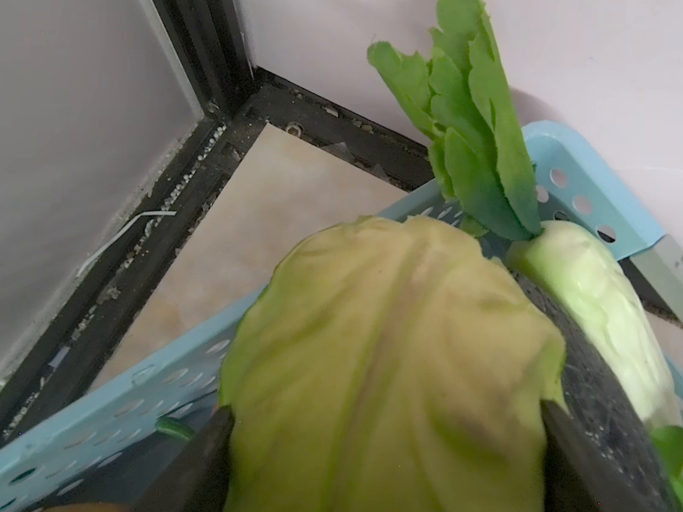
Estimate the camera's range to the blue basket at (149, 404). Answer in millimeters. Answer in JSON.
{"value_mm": 154}
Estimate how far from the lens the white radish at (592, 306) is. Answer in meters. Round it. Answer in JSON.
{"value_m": 0.15}
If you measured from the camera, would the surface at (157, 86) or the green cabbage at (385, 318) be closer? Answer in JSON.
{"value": "green cabbage at (385, 318)"}
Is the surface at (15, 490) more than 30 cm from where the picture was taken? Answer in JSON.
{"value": false}
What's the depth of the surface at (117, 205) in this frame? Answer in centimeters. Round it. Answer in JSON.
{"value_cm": 26}
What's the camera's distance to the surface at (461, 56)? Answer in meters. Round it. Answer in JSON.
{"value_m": 0.14}
